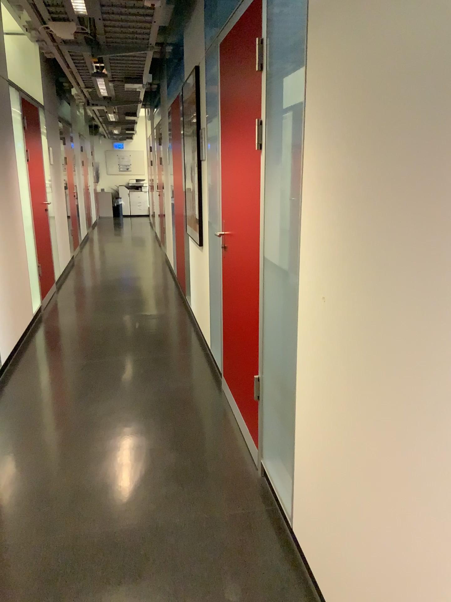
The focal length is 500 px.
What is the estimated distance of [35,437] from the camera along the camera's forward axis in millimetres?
2754

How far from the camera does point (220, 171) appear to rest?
2842mm

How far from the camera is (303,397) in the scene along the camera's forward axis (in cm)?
172

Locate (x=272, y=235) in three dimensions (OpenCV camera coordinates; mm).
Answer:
(196, -242, 2047)

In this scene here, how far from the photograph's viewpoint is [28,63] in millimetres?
4539

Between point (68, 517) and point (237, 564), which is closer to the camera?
point (237, 564)

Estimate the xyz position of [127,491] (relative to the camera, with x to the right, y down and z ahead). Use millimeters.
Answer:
(-446, 900, 2285)

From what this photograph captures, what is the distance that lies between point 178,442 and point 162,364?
1135 mm

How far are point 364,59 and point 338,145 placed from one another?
0.23m

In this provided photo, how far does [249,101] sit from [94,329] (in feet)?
9.77

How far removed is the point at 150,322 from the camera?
487 cm

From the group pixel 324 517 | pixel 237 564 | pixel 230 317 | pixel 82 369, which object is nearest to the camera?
pixel 324 517

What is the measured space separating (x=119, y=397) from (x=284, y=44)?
7.58 ft

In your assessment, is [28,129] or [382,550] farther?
[28,129]

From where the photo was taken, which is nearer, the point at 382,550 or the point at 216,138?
the point at 382,550

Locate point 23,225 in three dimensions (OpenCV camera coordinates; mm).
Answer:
(-1710, -583, 4254)

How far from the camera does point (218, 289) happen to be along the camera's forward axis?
3143 mm

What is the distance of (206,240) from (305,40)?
214 centimetres

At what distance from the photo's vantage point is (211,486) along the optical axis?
232 cm

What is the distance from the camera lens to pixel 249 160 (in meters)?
2.50

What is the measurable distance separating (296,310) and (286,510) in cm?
78

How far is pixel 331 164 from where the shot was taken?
138 cm

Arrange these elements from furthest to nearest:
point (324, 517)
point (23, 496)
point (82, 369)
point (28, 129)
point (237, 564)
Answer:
point (28, 129), point (82, 369), point (23, 496), point (237, 564), point (324, 517)
